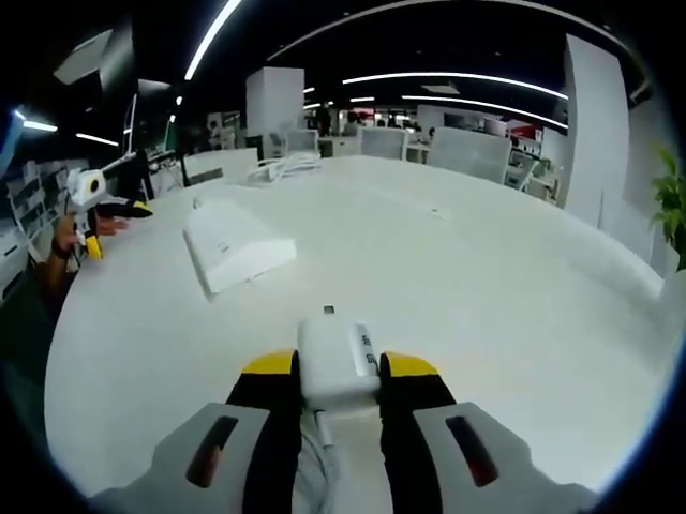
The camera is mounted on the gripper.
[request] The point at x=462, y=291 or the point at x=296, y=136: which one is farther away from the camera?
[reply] The point at x=296, y=136
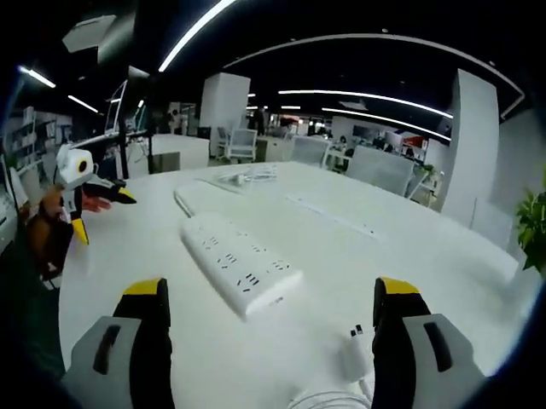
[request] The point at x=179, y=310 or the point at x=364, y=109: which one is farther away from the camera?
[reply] The point at x=364, y=109
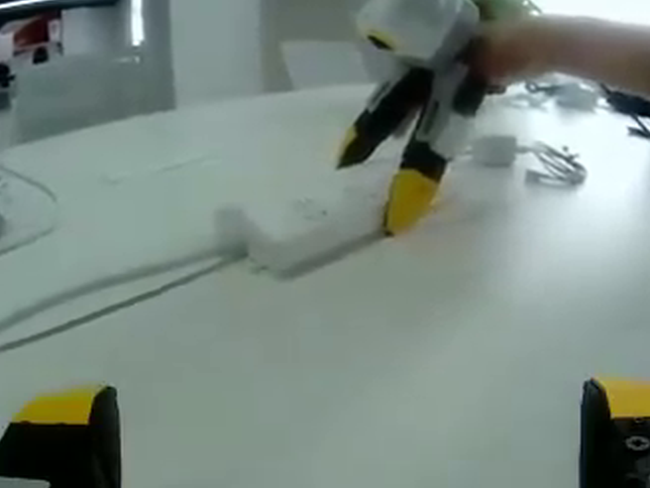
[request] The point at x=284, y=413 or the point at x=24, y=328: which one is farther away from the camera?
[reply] The point at x=24, y=328
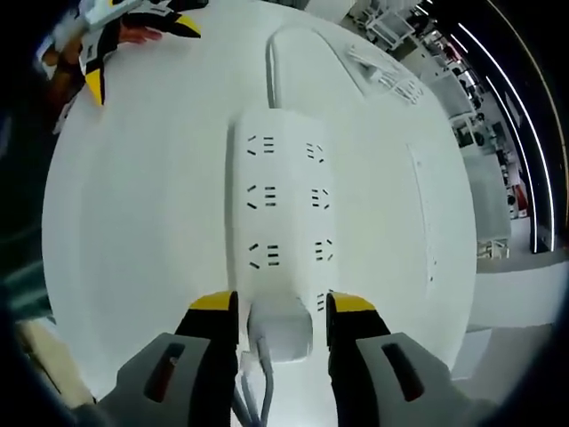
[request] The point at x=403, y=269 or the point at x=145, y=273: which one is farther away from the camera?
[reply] The point at x=403, y=269
